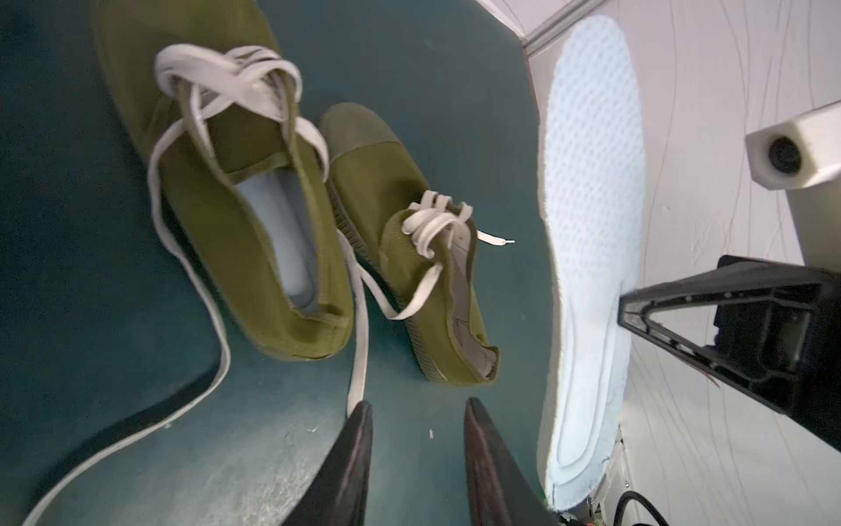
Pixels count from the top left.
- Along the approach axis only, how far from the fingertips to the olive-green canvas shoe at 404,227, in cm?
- I'd say 14.5 cm.
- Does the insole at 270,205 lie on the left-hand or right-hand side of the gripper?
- left
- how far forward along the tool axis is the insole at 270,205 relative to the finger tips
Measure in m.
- About 0.114 m.
